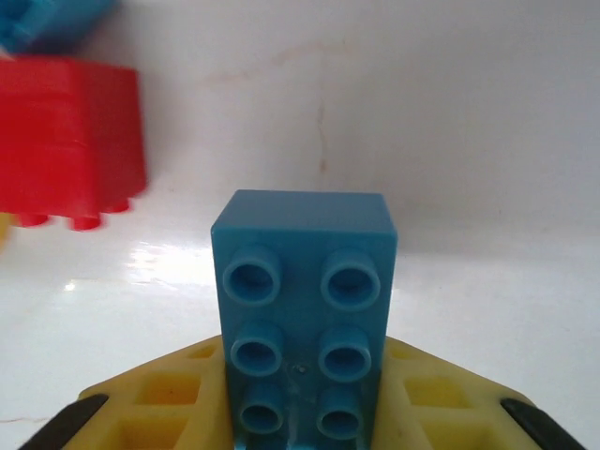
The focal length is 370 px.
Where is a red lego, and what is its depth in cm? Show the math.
Pixel: (70, 141)
Edges: (73, 59), (73, 229)
Span in pixels = 229 - 59 = 170 px
Actual span ~ 4.3 cm
Depth = focal length * actual span / span in pixels = 370 * 4.3 / 170 = 9.4 cm
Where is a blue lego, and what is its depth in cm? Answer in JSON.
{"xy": [305, 309], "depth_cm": 6.7}
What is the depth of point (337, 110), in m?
0.112
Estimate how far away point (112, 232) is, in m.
0.131
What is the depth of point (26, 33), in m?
0.091
